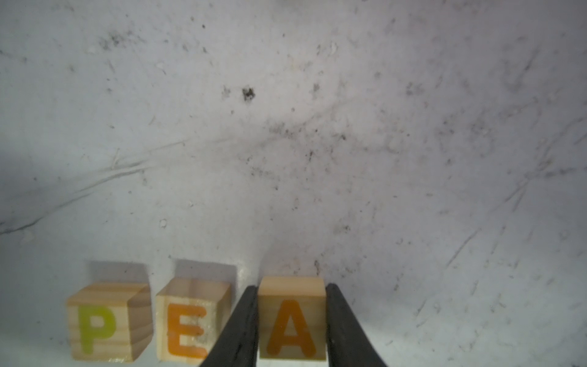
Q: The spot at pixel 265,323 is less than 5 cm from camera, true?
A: Nope
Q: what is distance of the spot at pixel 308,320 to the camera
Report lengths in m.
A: About 0.09 m
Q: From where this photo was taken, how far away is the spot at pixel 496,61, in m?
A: About 0.09 m
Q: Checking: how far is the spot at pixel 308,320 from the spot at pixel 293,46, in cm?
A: About 11 cm
